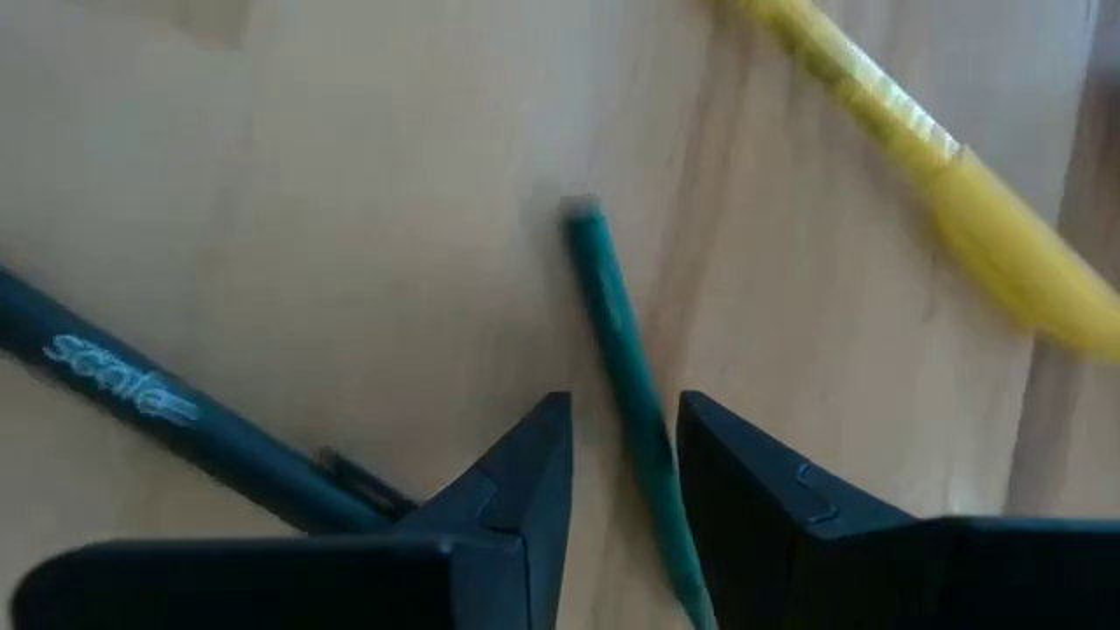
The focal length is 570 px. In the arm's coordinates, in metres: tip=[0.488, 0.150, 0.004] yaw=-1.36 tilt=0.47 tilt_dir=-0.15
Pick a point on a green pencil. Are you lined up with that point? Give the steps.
Green pencil: pixel (616, 357)
Going straight down, the gripper lands at: (624, 412)
Gap right in the image ≈ -0.002 m
Gap up in the image ≈ 0.011 m
Image right, in the arm's axes = (cos(yaw), sin(yaw)) = (cos(-1.36), sin(-1.36)) = (0.209, -0.978)
Image up, in the arm's axes = (-sin(yaw), cos(yaw)) = (0.978, 0.209)
Move = gap right × image right + gap up × image up = -0.002 × (0.209, -0.978) + 0.011 × (0.978, 0.209) = (0.010, 0.004) m
Target = tip + move = (0.488, 0.150) + (0.010, 0.004) = (0.498, 0.154) m
Distance to move = √(0.010² + 0.004²) = 0.011 m
Lined up (within 0.02 m)? 0.011 < 0.02, so yes
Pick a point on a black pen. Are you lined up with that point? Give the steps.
Black pen: pixel (158, 412)
Going straight down, the gripper lands at: (624, 412)
Gap right in the image ≈ -0.077 m
Gap up in the image ≈ 0.001 m
Image right, in the arm's axes = (cos(yaw), sin(yaw)) = (cos(-1.36), sin(-1.36)) = (0.209, -0.978)
Image up, in the arm's axes = (-sin(yaw), cos(yaw)) = (0.978, 0.209)
Move = gap right × image right + gap up × image up = -0.077 × (0.209, -0.978) + 0.001 × (0.978, 0.209) = (-0.015, 0.076) m
Target = tip + move = (0.488, 0.150) + (-0.015, 0.076) = (0.473, 0.226) m
Distance to move = √((-0.015)² + 0.076²) = 0.077 m
Lined up (within 0.02 m)? 0.077 ≥ 0.02, so no
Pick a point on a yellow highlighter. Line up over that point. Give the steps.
Yellow highlighter: pixel (947, 149)
Going straight down, the gripper lands at: (624, 412)
Gap right in the image ≈ 0.068 m
Gap up in the image ≈ 0.054 m
Image right, in the arm's axes = (cos(yaw), sin(yaw)) = (cos(-1.36), sin(-1.36)) = (0.209, -0.978)
Image up, in the arm's axes = (-sin(yaw), cos(yaw)) = (0.978, 0.209)
Move = gap right × image right + gap up × image up = 0.068 × (0.209, -0.978) + 0.054 × (0.978, 0.209) = (0.067, -0.055) m
Target = tip + move = (0.488, 0.150) + (0.067, -0.055) = (0.555, 0.095) m
Distance to move = √(0.067² + (-0.055)²) = 0.087 m
Lined up to begin with (within 0.02 m)? 0.087 ≥ 0.02, so no
